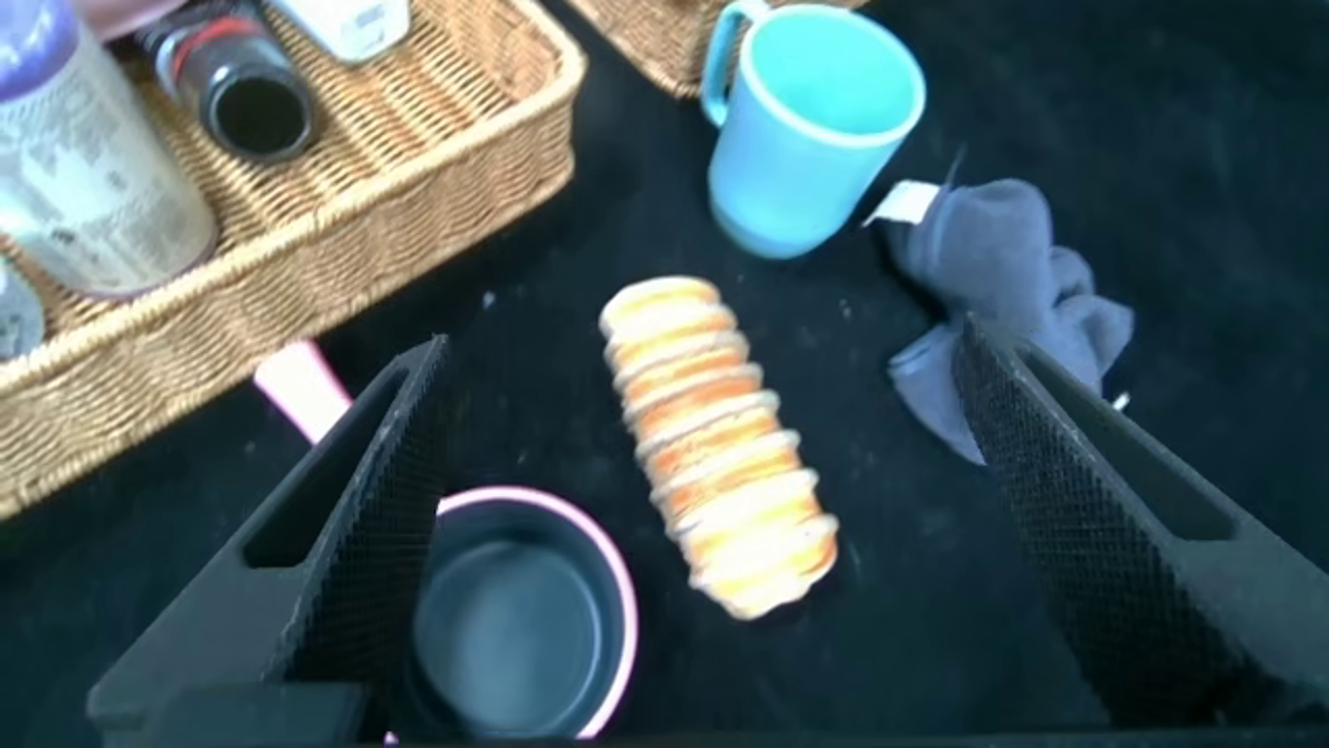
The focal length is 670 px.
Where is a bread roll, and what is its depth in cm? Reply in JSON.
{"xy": [717, 447], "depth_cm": 26.2}
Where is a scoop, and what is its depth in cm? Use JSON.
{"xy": [511, 634], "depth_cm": 25.2}
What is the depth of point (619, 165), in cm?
36.1
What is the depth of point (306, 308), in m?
0.278
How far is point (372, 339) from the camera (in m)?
0.298
